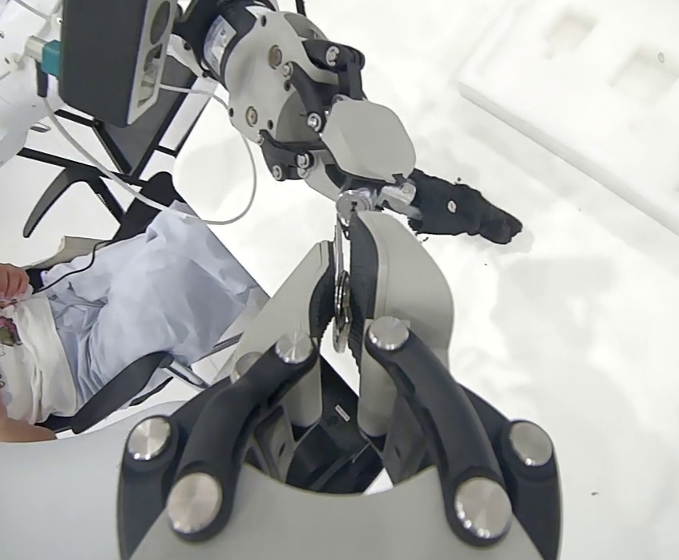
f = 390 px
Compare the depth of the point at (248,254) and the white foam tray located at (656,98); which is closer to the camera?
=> the white foam tray located at (656,98)
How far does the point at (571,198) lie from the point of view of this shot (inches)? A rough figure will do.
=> 16 inches
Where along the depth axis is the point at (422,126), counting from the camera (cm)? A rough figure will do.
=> 48 centimeters
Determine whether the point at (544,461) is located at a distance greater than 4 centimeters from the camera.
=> yes
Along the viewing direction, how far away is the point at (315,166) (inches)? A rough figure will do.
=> 8 inches
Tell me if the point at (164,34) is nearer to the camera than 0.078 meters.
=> no
